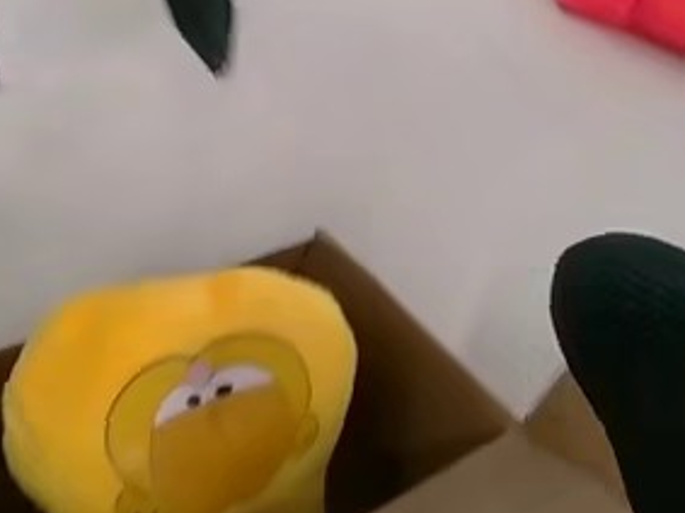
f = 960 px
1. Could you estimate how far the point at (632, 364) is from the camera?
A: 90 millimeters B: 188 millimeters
A
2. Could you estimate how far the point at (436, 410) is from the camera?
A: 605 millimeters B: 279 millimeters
B
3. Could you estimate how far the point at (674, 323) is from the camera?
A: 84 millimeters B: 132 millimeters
A
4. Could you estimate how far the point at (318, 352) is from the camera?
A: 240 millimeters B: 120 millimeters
A
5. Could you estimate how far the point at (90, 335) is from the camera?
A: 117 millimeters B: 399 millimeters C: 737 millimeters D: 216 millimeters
D
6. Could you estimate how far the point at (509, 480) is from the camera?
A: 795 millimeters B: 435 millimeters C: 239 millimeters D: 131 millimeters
C
